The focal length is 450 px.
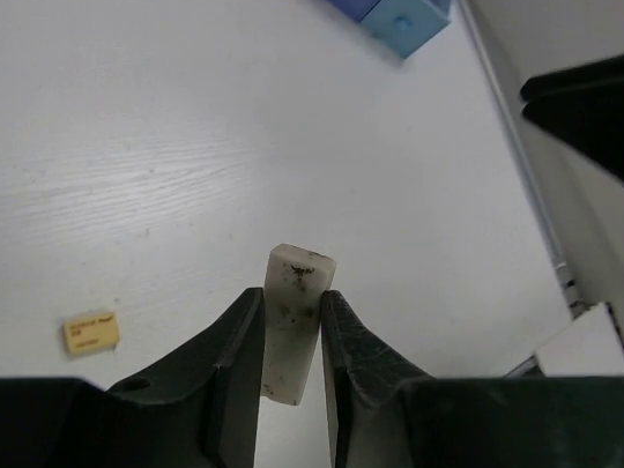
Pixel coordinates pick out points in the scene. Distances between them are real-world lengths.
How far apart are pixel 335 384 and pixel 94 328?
268mm

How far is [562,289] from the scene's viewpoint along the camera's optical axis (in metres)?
0.633

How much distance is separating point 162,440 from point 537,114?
23.6 centimetres

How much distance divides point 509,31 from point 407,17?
26.5 centimetres

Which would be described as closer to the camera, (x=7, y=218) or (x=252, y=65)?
(x=7, y=218)

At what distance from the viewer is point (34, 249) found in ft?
1.009

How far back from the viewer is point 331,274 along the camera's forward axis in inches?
5.77

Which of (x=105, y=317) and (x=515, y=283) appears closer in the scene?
(x=105, y=317)

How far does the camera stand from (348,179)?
46.8 cm

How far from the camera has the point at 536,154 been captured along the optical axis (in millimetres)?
683

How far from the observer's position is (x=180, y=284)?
353mm

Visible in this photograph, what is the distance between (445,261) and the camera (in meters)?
0.513

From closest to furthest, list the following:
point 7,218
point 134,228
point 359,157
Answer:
1. point 7,218
2. point 134,228
3. point 359,157

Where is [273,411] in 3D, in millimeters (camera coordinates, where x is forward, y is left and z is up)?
(366, 32, -146)

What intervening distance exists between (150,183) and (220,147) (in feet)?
0.235

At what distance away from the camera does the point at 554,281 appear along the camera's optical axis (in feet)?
2.017

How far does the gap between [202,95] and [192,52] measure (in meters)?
0.042

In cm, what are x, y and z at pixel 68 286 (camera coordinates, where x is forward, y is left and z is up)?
(31.3, 17.0, -3.6)

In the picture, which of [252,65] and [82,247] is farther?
[252,65]

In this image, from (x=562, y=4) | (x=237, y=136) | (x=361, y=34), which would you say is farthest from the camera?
(x=562, y=4)

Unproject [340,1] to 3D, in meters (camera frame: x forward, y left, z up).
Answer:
(0.513, -0.032, 0.260)

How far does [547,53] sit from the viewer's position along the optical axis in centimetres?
64.9

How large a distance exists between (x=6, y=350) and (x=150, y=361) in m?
0.091
